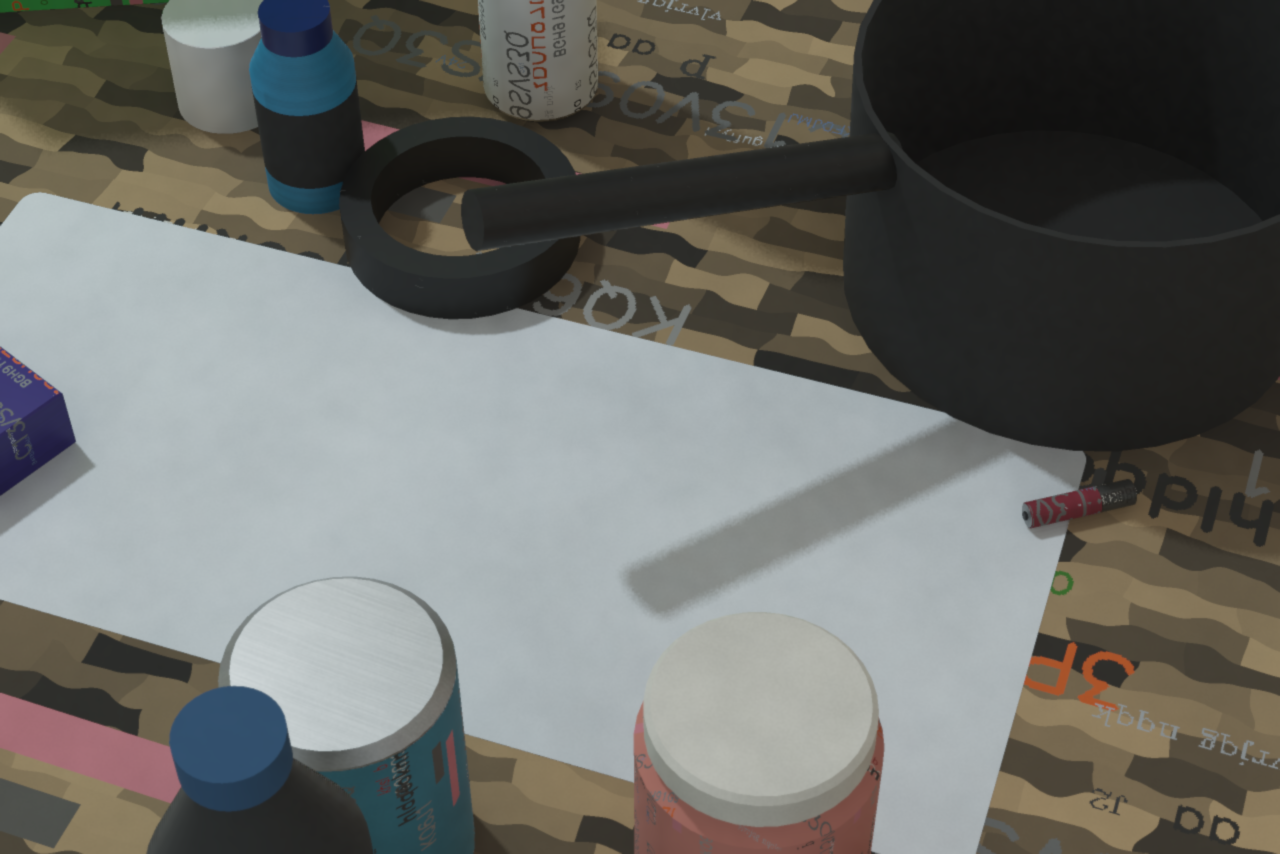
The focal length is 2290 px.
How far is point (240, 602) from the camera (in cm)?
86.4
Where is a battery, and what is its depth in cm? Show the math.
Position in the image: (1079, 503)
Endpoints: (1022, 516), (1135, 490)
Span in the image = √((1135 − 1022)² + (516 − 490)²) = 116 px
Physical span ≈ 4.6 cm
Depth = focal length × physical span ÷ span in the image = 2290 × 4.6 ÷ 116 = 90.8 cm
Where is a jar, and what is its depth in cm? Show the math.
Position in the image: (757, 743)
Endpoints: (634, 732), (882, 732)
Span in the image = 882 − 634 = 248 px
Physical span ≈ 7.5 cm
Depth = focal length × physical span ÷ span in the image = 2290 × 7.5 ÷ 248 = 69.3 cm
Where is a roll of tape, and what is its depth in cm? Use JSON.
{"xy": [442, 274], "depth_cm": 94.8}
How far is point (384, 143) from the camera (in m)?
1.003
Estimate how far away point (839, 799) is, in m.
0.664
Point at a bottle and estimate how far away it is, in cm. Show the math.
Position in the image: (305, 105)
Endpoints: (256, 111), (358, 98)
Span in the image = √((358 − 256)² + (111 − 98)²) = 103 px
Physical span ≈ 4.4 cm
Depth = focal length × physical span ÷ span in the image = 2290 × 4.4 ÷ 103 = 97.8 cm
